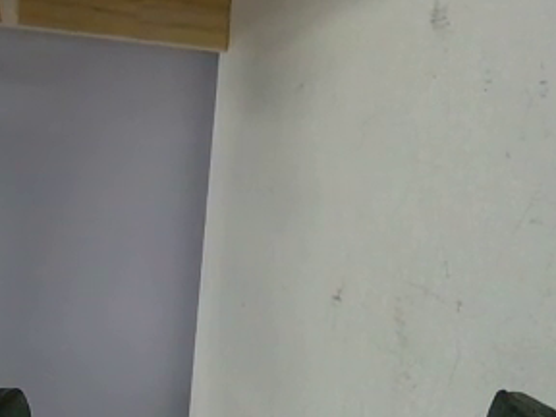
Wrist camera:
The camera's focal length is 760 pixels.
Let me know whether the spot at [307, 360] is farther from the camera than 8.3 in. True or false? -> true
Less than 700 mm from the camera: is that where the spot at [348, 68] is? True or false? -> true
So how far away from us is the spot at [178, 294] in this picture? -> about 87 cm
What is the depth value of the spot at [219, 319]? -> about 74 cm
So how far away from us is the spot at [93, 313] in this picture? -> about 85 cm
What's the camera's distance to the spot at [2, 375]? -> about 82 cm
